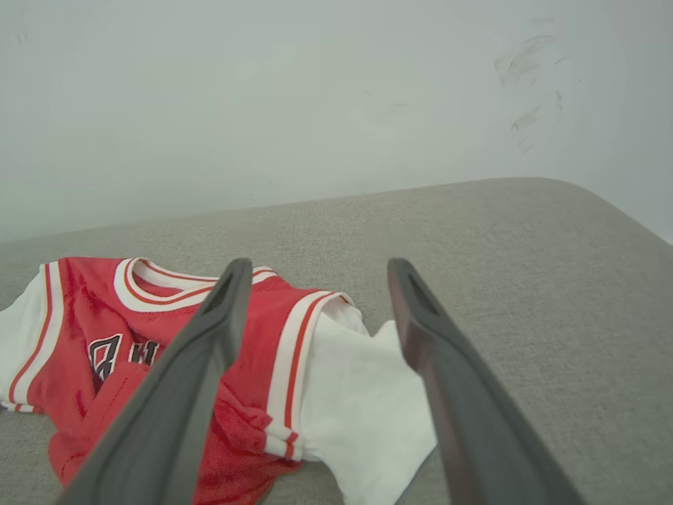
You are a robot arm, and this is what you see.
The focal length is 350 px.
**Question:** Give the depth of the plain white wall located at (x=184, y=90) relative to the camera. (in cm) Number only.
**Answer:** 50.8

**Question:** Give the depth of pixel (x=92, y=105) relative to the camera. (in cm) Number only.
**Answer:** 50.9

**Question:** Give the depth of pixel (x=209, y=370) relative to the camera. (in cm) Number only.
**Answer:** 7.2

**Question:** Give the depth of pixel (x=496, y=128) relative to the camera. (in cm) Number only.
**Answer:** 57.4

**Question:** Give the depth of pixel (x=438, y=356) relative to the camera. (in cm) Number only.
**Answer:** 7.5

**Question:** Give the depth of pixel (x=404, y=238) relative to the camera. (in cm) Number only.
**Answer:** 34.7

